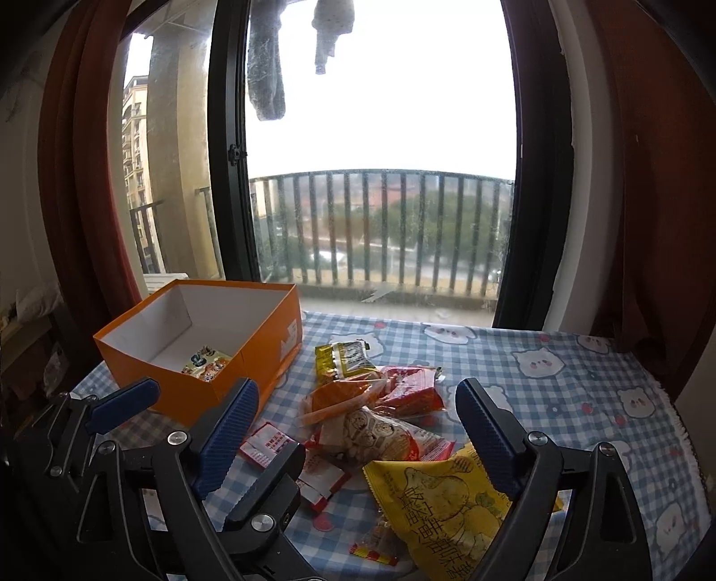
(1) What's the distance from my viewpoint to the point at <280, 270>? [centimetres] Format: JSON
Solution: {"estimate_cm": 81.5}
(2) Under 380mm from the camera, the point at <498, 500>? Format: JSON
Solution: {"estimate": true}
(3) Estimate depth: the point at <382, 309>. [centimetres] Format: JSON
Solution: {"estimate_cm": 77.0}
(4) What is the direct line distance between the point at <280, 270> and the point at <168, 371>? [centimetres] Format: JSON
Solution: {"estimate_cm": 59.9}
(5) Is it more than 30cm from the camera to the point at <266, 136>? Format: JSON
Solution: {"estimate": true}
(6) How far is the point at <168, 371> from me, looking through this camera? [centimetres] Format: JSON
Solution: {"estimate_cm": 24.5}
